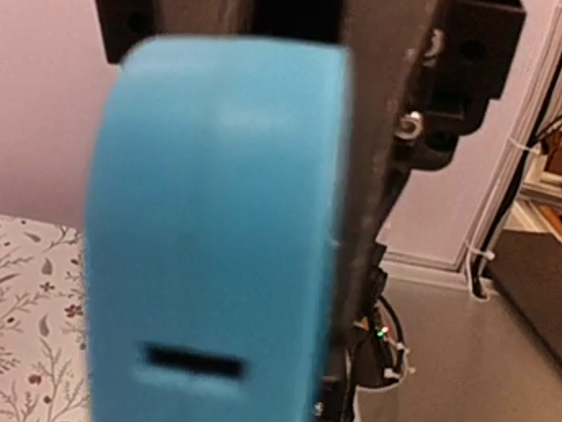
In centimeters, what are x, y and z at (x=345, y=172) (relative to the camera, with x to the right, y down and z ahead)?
(0.9, -0.5, 7.6)

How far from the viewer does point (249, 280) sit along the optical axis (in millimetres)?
37

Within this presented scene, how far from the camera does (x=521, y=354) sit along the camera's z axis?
61.1 cm

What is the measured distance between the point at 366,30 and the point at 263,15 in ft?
0.134

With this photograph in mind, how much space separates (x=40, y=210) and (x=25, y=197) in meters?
0.027

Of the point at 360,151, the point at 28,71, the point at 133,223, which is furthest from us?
the point at 28,71

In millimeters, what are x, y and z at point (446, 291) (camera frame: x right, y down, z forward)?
(216, 104, 700)

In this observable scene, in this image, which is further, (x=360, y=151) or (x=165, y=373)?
(x=360, y=151)

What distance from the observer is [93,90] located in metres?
0.624

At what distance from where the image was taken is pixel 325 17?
4.60 inches

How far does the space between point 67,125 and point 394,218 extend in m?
0.430

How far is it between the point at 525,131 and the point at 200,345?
0.695m

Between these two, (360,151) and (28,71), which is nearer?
(360,151)

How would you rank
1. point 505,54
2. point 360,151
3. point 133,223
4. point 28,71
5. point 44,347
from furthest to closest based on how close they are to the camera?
1. point 28,71
2. point 44,347
3. point 505,54
4. point 360,151
5. point 133,223

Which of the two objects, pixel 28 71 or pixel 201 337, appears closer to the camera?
pixel 201 337

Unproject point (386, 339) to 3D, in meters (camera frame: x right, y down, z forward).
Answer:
(0.113, 0.136, 0.578)

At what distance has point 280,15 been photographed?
4.64 inches

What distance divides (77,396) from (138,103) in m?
0.445

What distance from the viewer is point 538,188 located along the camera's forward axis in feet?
3.614

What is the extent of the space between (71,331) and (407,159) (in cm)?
44.3

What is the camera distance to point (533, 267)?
0.790 m

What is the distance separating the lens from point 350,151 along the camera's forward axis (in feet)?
0.254

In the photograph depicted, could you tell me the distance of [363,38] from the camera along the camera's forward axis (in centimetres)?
8.4
